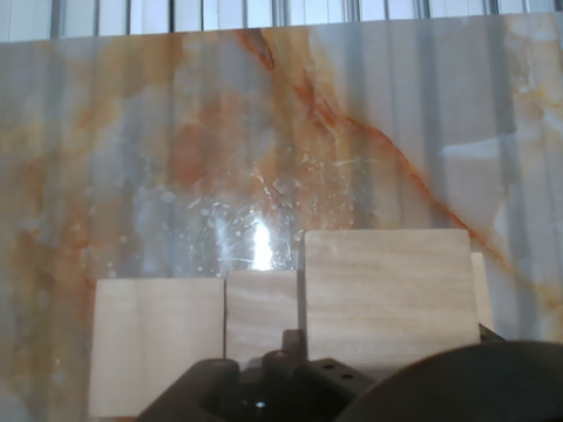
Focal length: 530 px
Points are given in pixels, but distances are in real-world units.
Prompt: The spot at (378, 222) to the spot at (340, 56), how far?
Response: 4.2 in

Prompt: Say the depth of the spot at (73, 210).
Response: 12.2 in

Prompt: Find the depth of the spot at (352, 161).
Response: 12.5 in

Prompt: Distance of the spot at (112, 199) relative to the spot at (352, 161)?
Response: 5.6 in

Prompt: the depth at the spot at (112, 199)?
Response: 12.2 in

Prompt: how far away is the spot at (415, 144) from the camera in this shot
Response: 12.6 in

Prompt: What's the z-distance of the spot at (432, 76) from the camera?
Response: 13.0 in

